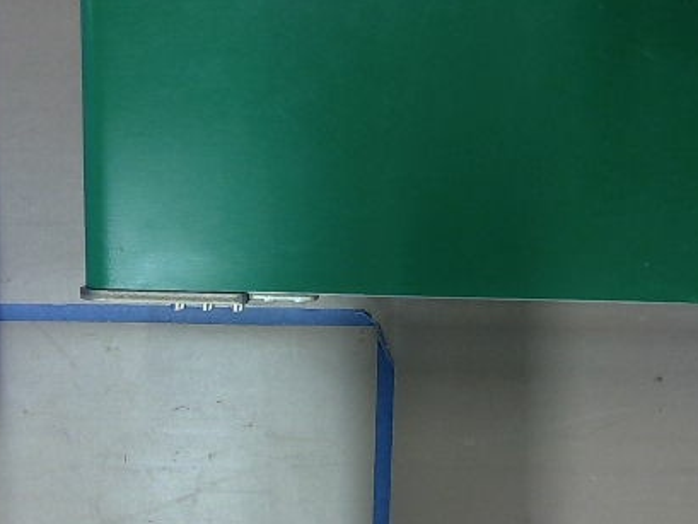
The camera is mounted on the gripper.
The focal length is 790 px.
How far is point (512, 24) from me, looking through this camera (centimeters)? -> Close to 37.5 cm.
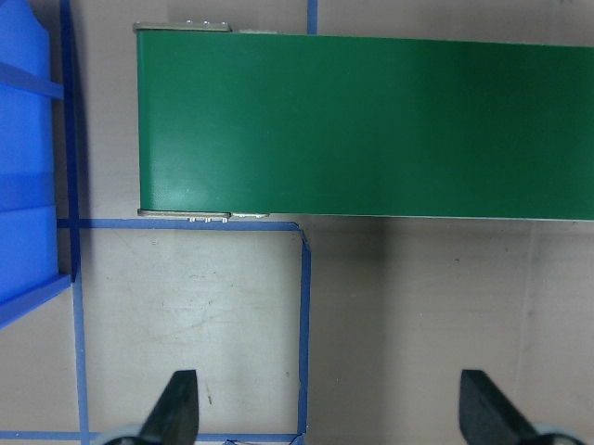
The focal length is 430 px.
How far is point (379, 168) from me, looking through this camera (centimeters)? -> Close to 37.5 cm.
